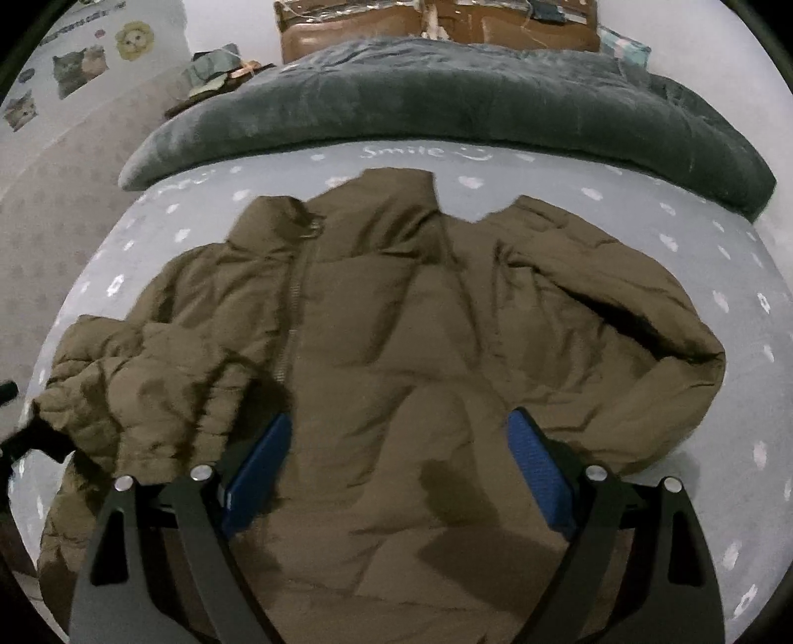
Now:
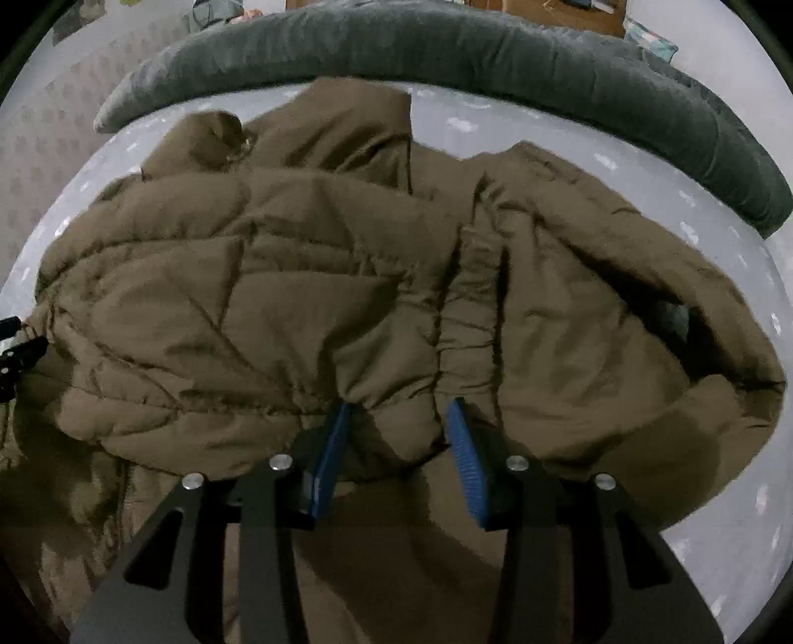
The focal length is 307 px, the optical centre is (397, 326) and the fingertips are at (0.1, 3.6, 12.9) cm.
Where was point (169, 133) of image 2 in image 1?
[246, 212]
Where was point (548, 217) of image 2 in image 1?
[542, 267]
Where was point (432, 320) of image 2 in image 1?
[475, 352]
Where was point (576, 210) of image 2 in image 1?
[563, 257]
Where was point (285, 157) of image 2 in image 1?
[355, 235]
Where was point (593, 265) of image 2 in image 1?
[575, 296]
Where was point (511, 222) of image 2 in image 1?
[519, 276]
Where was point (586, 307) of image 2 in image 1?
[573, 327]
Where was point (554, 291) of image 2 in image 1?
[551, 321]
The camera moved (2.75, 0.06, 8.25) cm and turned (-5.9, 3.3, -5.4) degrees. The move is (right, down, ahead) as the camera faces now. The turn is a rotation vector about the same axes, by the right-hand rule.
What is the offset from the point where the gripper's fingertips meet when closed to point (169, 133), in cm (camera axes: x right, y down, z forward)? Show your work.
Match in image 1: (246, 212)
Lens distortion: too large to triangulate
Estimated depth ~ 15.4 cm
Right of the camera ~ -18.2 cm
Down from the camera ~ -15.4 cm
From the fingertips = (right, down, depth) - fingertips = (-18.2, -15.4, 15.4) - (0.1, 3.6, 12.9) = (-18.3, -19.0, 2.5) cm
Between the fingers? no
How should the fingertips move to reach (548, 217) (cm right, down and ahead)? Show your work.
Match in image 1: (542, 267)
Lens distortion: too large to triangulate
Estimated depth ~ 15.9 cm
Right of the camera ~ 9.0 cm
Down from the camera ~ -6.5 cm
From the fingertips = (right, down, depth) - fingertips = (9.0, -6.5, 15.9) - (0.1, 3.6, 12.9) = (8.9, -10.1, 3.0) cm
Between the fingers? no
